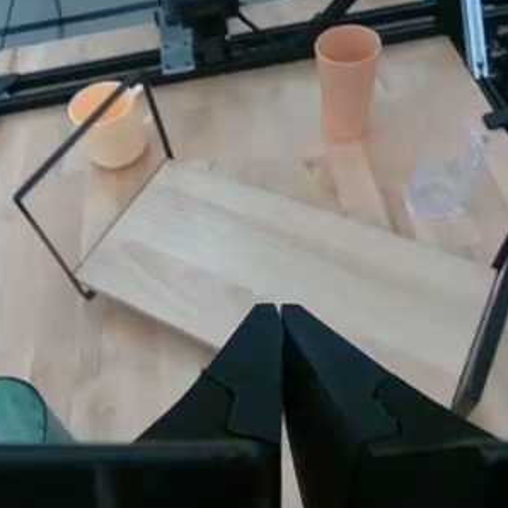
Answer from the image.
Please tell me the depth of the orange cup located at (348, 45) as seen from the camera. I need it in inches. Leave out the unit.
26.5
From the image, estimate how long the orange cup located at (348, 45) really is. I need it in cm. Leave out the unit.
14.1
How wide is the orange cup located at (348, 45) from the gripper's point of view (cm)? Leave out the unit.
6.4
